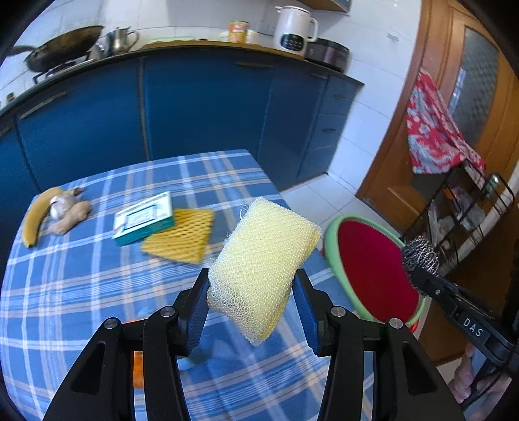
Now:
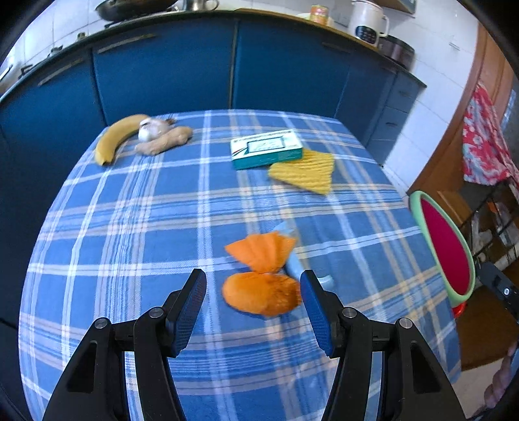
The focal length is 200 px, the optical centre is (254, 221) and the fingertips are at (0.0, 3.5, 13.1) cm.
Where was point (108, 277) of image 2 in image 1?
[45, 351]
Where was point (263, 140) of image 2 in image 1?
[140, 210]
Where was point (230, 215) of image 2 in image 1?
[113, 297]
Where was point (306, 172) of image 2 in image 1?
[179, 241]
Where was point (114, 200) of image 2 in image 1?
[39, 284]
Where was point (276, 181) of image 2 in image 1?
[151, 256]
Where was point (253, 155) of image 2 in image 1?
[129, 232]
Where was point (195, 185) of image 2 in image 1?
[89, 267]
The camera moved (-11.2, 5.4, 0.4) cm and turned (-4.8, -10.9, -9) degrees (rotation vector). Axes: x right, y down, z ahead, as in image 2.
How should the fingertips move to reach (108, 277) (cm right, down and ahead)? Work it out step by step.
Match in image 1: (45, 351)
Lens distortion: too large to triangulate
Depth by eye ≈ 14.7 cm
Right of the camera ≈ -13.9 cm
Down from the camera ≈ 5.4 cm
From the fingertips = (right, down, depth) - fingertips = (-13.9, 5.4, 14.7) - (0.0, 3.5, 13.1) = (-13.9, 1.9, 1.6) cm
Would closing now pinch that exact spot? no
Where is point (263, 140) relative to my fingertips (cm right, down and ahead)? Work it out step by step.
Match in image 1: (140, 210)
Lens distortion: too large to triangulate
Depth by eye ≈ 25.2 cm
Right of the camera ≈ 1.2 cm
Down from the camera ≈ -10.9 cm
From the fingertips = (right, down, depth) - fingertips = (1.2, -10.9, 25.2) - (0.0, 3.5, 13.1) = (1.2, -14.4, 12.1) cm
Would closing now pinch that exact spot? no
